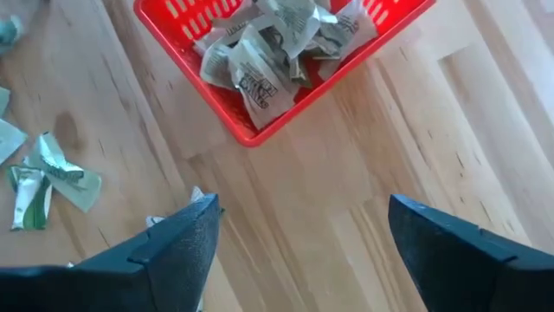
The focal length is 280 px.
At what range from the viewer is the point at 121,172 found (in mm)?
211

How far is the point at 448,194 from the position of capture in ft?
0.70

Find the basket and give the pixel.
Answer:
(251, 134)

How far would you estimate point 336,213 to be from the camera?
0.21 m

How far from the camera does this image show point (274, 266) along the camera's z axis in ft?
0.68

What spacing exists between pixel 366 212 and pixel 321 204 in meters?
0.04

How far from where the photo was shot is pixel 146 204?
0.688 ft

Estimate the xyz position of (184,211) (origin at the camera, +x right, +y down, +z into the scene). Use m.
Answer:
(-0.030, 0.017, 0.088)

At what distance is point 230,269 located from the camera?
20.7 centimetres

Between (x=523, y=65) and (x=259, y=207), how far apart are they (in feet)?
0.79

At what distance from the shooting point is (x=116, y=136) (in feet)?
0.70

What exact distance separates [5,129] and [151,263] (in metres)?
0.24

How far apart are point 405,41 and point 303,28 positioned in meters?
0.10

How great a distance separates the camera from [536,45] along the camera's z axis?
0.23 m

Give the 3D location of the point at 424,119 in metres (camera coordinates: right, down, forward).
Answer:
(0.114, -0.030, 0.219)
